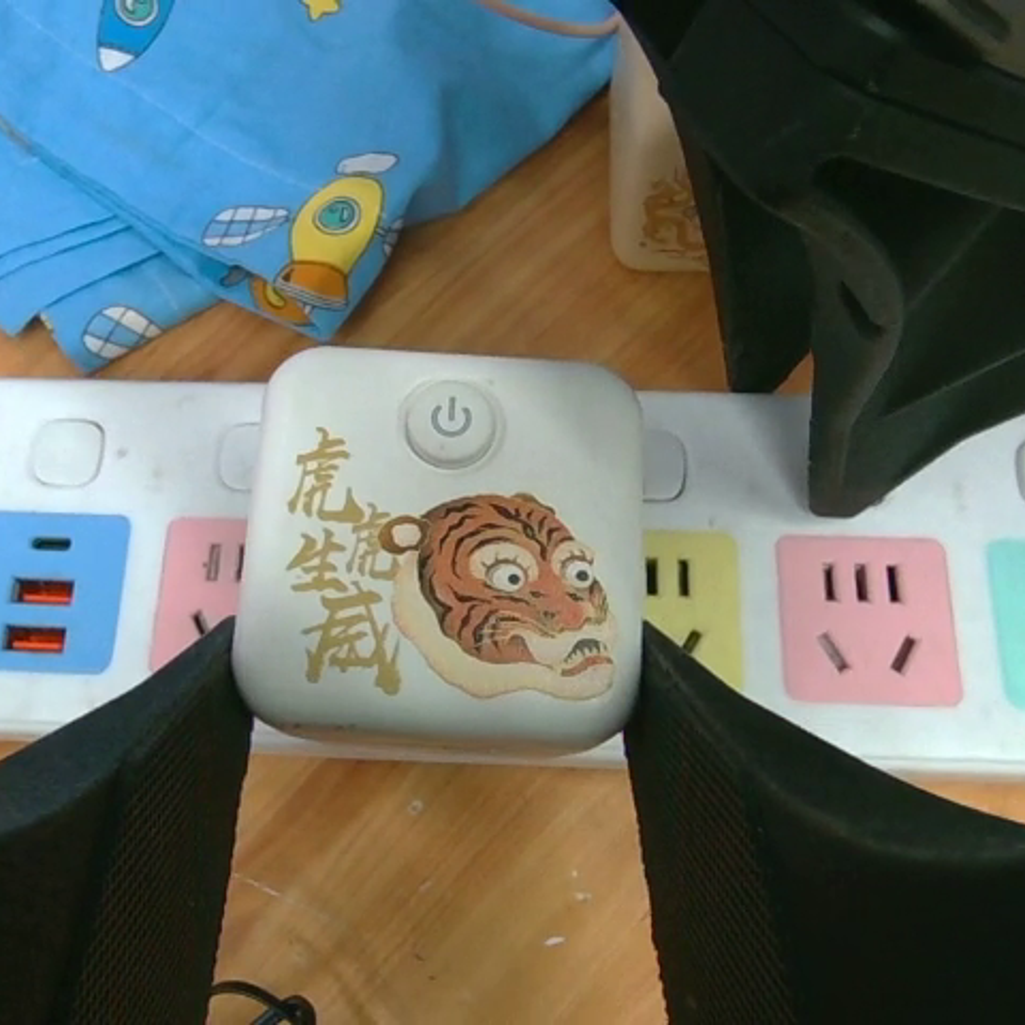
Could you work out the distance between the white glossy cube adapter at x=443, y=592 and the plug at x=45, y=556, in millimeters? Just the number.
109
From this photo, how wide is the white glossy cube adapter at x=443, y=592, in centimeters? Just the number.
5.5
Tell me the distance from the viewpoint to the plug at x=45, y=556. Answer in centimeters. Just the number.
19.3
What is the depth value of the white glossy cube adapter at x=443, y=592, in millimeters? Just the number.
125
